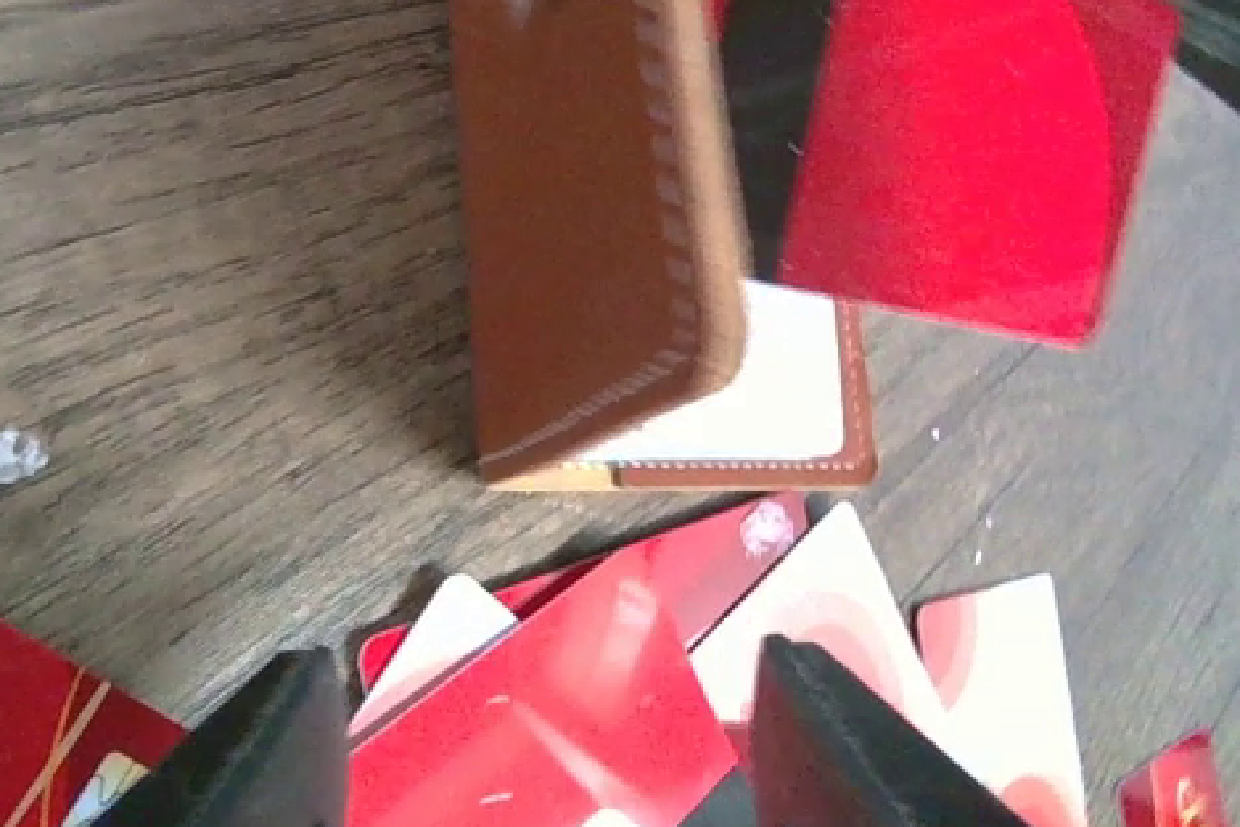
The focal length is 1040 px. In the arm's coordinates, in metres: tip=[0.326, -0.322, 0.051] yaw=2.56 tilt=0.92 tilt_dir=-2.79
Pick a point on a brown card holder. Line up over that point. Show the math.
Brown card holder: pixel (588, 138)
Spot straight below the gripper: (359, 685)
Error right in the image ≈ -0.004 m
Error up in the image ≈ 0.051 m
Image right, in the arm's axes = (cos(yaw), sin(yaw)) = (cos(2.56), sin(2.56)) = (-0.836, 0.549)
Image up, in the arm's axes = (-sin(yaw), cos(yaw)) = (-0.549, -0.836)
Move = error right × image right + error up × image up = -0.004 × (-0.836, 0.549) + 0.051 × (-0.549, -0.836) = (-0.025, -0.045) m
Target = tip + move = (0.326, -0.322) + (-0.025, -0.045) = (0.301, -0.367) m
Distance to move = √((-0.025)² + (-0.045)²) = 0.051 m
Already lined up (within 0.02 m)? 0.051 ≥ 0.02, so no
